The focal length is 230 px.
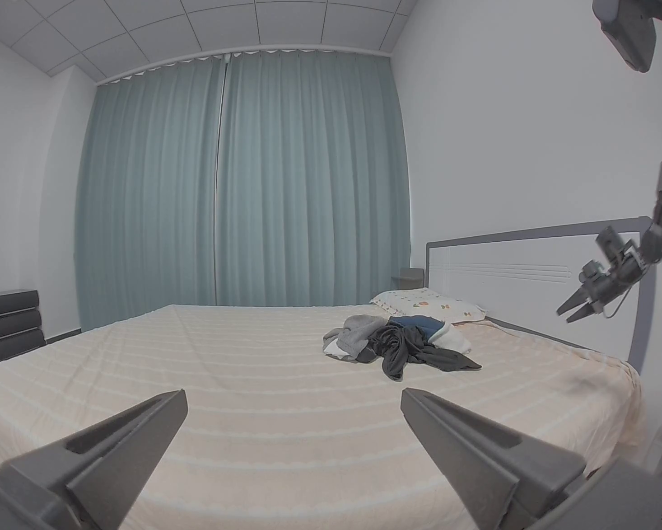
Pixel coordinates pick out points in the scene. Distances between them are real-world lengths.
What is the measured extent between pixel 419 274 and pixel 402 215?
56.7cm

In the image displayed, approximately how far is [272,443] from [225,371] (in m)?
0.32

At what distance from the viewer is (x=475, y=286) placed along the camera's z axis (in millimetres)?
1235

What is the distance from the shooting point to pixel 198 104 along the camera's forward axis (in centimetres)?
173.6

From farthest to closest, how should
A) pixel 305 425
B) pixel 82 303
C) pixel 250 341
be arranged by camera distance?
pixel 82 303, pixel 250 341, pixel 305 425

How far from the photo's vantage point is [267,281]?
186.6 centimetres

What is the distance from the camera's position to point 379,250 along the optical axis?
81.92 inches

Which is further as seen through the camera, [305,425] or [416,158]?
[416,158]

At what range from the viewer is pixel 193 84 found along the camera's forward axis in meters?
1.72

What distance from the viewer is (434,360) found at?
66.1cm

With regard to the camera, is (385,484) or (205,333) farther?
(205,333)

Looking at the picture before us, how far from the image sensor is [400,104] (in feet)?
6.81

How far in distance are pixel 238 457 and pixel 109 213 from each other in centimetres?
247.9

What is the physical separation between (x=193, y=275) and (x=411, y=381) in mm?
1823

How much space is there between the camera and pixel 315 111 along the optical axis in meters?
1.93

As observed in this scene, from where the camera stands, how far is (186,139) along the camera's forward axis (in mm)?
1726

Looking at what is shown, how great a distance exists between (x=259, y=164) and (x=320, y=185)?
546 millimetres

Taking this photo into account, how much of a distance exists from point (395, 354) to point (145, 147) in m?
2.56

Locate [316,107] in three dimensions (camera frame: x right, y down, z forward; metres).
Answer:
(-0.087, -1.448, 1.934)

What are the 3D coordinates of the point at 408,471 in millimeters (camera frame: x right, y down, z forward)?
(133, 310, 278)

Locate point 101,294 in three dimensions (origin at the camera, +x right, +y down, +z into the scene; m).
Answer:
(-2.196, 0.262, 1.589)

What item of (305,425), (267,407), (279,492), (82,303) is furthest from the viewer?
(82,303)
